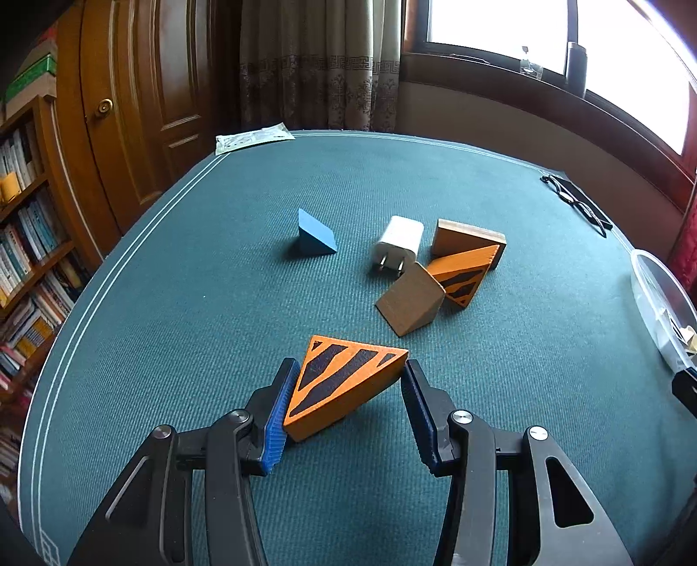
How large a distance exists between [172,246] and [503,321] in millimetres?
288

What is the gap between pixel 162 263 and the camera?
0.20m

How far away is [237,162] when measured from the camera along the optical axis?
1.141 feet

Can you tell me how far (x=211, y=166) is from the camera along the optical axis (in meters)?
0.34

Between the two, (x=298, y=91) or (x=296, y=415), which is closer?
(x=296, y=415)

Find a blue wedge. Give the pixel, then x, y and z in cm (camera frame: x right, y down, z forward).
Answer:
(315, 235), at (-2.5, -4.4, 19.5)

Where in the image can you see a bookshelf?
[30, 244]

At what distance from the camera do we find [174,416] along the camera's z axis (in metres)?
0.12

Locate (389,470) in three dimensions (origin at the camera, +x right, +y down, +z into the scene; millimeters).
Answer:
(19, 83, 106)

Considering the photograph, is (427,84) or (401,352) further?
(427,84)

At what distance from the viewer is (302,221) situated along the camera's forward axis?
0.633 ft

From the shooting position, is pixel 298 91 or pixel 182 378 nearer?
pixel 182 378

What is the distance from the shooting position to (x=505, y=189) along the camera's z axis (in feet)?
1.06

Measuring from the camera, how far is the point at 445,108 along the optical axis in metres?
0.66

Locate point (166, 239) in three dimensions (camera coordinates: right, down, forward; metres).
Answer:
(-0.182, -0.056, 0.220)

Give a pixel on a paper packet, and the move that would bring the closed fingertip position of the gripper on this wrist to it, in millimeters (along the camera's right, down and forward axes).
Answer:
(252, 137), offset (-179, -330, 286)

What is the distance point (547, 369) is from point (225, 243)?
27.0 centimetres

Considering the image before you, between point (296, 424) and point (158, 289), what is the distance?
170 millimetres

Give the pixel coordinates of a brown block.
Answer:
(468, 239)

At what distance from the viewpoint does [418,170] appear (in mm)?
333

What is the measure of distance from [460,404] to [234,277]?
17.3cm

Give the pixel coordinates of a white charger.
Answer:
[400, 244]

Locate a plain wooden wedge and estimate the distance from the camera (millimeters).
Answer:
(409,305), 157 millimeters
